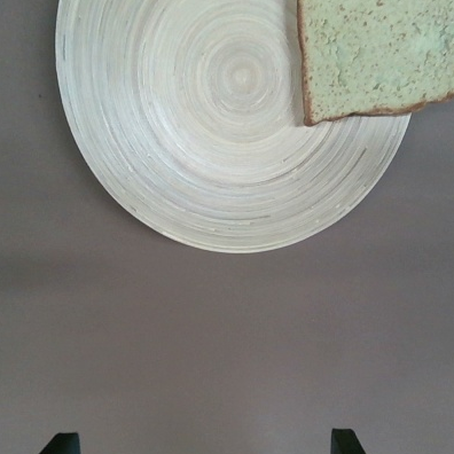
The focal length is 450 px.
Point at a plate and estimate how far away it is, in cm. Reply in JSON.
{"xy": [179, 84], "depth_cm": 37.9}
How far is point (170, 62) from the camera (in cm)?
37.0
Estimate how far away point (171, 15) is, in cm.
35.6
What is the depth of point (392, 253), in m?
0.496
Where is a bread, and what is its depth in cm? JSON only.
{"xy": [383, 53], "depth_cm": 35.9}
